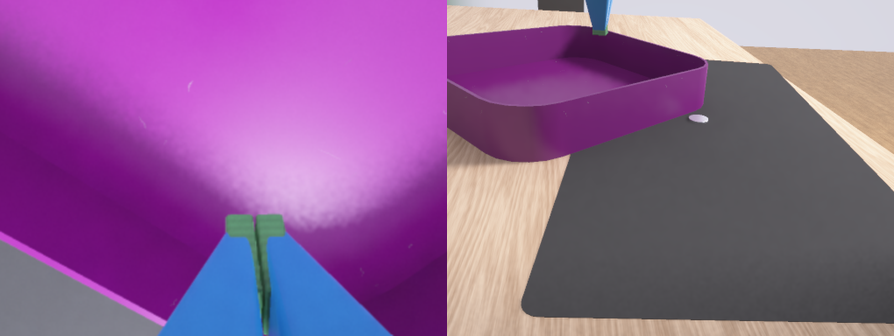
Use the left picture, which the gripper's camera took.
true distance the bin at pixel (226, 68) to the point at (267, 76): 16 millimeters
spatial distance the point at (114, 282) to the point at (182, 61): 89 millimeters
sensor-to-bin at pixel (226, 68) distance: 191 millimeters
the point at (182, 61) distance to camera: 189 millimeters
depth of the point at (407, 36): 185 millimeters
